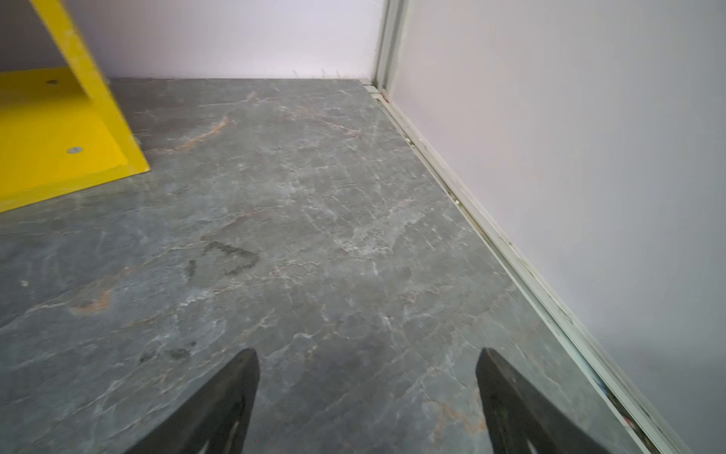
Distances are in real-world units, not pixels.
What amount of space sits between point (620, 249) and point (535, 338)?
10.0cm

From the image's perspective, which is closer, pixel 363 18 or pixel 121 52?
pixel 121 52

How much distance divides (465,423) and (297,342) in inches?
4.56

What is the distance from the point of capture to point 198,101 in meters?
0.322

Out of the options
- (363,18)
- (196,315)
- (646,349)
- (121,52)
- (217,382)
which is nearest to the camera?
(217,382)

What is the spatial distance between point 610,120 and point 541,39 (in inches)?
4.00

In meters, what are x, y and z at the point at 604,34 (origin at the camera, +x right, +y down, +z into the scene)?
(0.193, -0.140, 0.206)

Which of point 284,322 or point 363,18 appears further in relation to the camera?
point 363,18

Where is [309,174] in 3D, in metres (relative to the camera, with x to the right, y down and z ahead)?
(-0.062, -0.045, 0.275)

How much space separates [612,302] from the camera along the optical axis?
218mm

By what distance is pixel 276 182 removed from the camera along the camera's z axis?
0.849ft

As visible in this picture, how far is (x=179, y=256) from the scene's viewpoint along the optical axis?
0.193 meters

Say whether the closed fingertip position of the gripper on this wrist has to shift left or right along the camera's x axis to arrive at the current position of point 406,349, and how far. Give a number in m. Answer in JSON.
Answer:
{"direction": "right", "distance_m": 0.029}

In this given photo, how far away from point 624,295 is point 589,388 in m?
0.080

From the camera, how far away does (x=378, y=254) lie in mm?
226

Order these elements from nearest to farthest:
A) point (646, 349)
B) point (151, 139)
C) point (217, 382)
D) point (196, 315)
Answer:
point (217, 382)
point (196, 315)
point (646, 349)
point (151, 139)

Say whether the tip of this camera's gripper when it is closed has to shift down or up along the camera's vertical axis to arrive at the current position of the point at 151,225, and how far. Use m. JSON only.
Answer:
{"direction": "up", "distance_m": 0.045}

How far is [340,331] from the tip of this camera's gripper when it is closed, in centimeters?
9.0

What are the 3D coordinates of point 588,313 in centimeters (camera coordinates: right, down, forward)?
(20.5, 8.3, 23.5)

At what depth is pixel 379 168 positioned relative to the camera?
0.995 ft

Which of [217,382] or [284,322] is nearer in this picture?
[217,382]

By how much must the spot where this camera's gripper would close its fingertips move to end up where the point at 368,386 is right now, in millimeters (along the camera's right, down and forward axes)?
(2, 49, 67)

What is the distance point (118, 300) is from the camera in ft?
0.548

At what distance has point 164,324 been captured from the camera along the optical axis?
163 millimetres

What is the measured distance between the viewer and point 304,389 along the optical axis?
15.5 centimetres

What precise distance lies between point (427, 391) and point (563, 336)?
5.24 inches

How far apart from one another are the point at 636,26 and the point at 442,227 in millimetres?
203
